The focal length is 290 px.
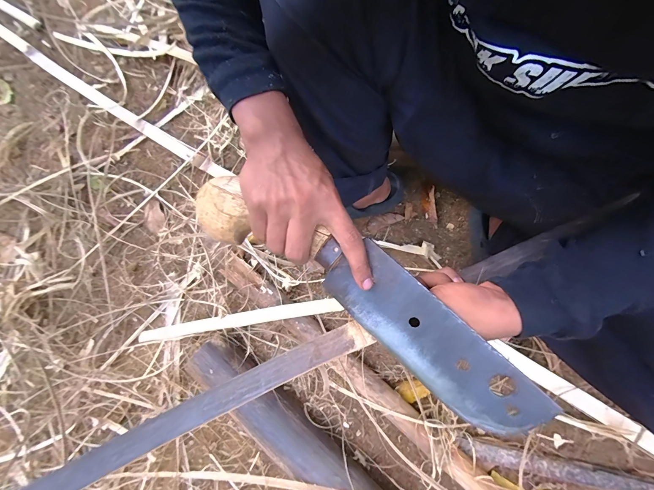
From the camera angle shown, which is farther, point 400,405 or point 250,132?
point 400,405

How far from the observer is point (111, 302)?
62.1cm

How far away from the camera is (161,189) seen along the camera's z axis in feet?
2.125

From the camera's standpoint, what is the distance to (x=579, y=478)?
0.528 m

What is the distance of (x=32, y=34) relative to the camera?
2.585 feet

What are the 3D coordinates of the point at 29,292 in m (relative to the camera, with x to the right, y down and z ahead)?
(-0.584, 0.093, 0.579)

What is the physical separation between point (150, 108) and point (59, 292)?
0.459 m

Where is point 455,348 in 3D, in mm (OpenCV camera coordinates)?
(113, 91, 259)

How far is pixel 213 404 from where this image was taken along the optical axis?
0.272m

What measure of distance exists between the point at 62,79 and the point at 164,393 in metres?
0.810

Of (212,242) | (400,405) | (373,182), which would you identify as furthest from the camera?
(212,242)

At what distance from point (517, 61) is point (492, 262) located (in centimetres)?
19.9

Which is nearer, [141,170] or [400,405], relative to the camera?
[400,405]

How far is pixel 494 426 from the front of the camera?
0.837 ft

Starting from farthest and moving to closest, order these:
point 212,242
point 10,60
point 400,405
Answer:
1. point 10,60
2. point 212,242
3. point 400,405

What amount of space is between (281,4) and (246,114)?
0.092 meters

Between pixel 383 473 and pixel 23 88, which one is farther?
pixel 23 88

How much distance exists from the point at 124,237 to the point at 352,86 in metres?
0.626

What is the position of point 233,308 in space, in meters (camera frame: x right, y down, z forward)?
(-0.194, 0.132, 0.611)

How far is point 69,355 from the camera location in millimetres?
599

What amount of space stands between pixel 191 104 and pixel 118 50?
238mm

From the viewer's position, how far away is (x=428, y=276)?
1.004 ft

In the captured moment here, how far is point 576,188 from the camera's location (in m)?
0.344
